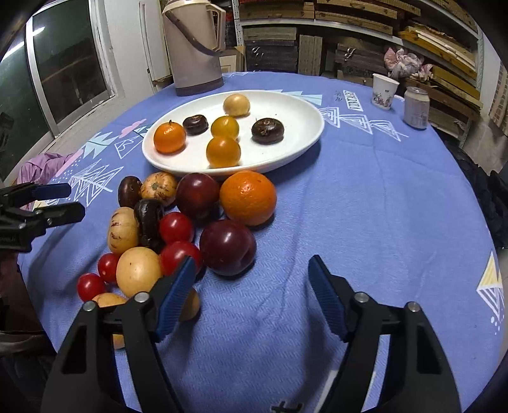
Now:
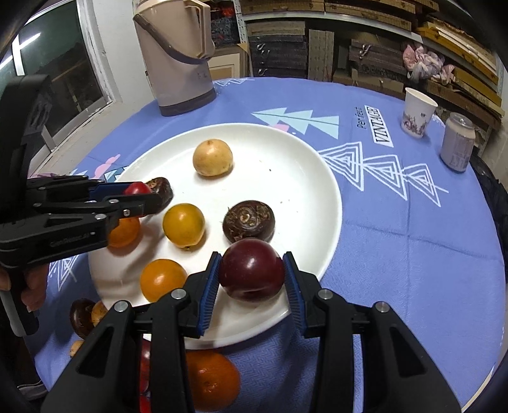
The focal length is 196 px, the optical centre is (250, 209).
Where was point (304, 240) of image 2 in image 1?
[303, 137]
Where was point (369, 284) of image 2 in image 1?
[350, 164]
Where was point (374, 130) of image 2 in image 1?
[348, 103]
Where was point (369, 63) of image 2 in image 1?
[353, 65]
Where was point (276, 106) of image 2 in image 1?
[274, 88]
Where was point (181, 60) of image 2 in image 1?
[201, 51]
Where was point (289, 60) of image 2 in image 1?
[280, 62]
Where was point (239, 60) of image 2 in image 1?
[236, 61]
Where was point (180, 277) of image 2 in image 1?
[229, 144]
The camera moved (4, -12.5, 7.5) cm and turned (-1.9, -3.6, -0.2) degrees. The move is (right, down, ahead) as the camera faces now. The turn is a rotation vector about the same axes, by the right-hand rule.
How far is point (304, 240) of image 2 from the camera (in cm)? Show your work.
Match in image 1: (303, 137)
Lens distortion: too large to triangulate
Estimated depth ≈ 15.2 cm
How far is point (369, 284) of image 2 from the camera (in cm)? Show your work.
Match in image 1: (350, 164)
Lens distortion: too large to triangulate
Estimated depth ≈ 13.2 cm
